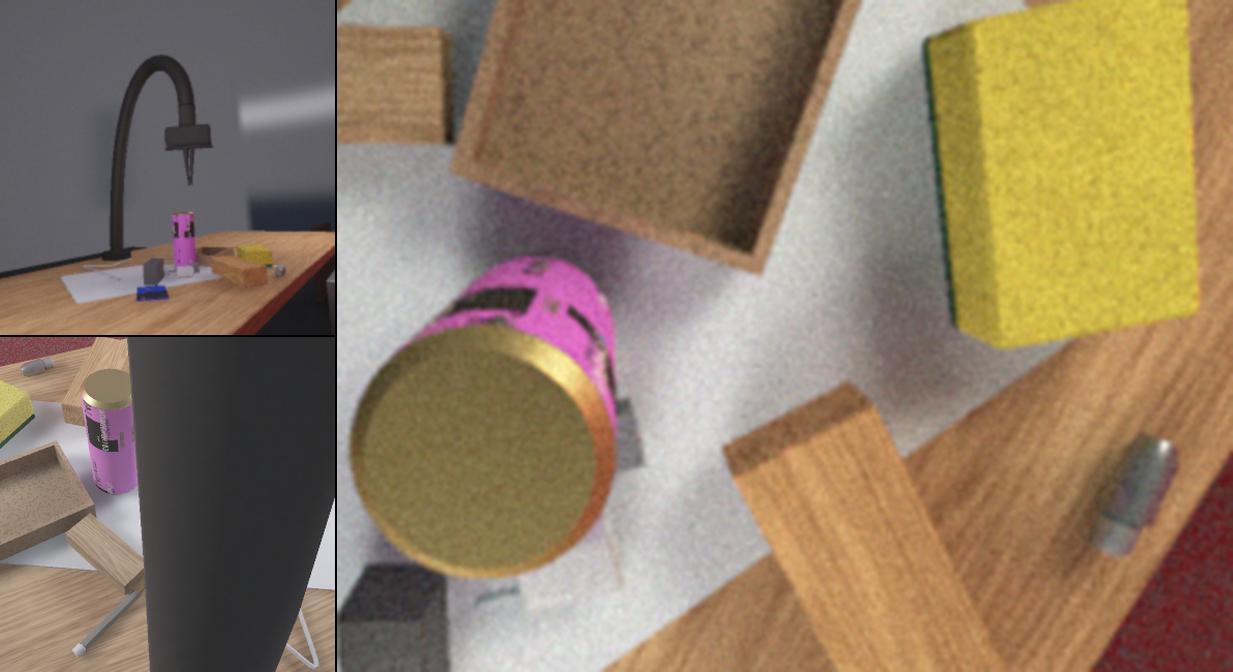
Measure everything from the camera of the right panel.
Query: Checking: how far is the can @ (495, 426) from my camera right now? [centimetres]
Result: 17.0 centimetres.
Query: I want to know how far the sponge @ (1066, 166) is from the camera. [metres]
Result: Roughly 0.281 metres from the viewpoint.
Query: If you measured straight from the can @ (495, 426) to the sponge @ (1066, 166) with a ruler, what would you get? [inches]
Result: My estimate is 7.3 inches.
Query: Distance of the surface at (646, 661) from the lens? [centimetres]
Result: Roughly 33.2 centimetres from the viewpoint.
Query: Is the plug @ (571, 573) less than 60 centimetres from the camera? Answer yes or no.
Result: yes
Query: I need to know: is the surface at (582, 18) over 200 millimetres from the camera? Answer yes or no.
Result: yes
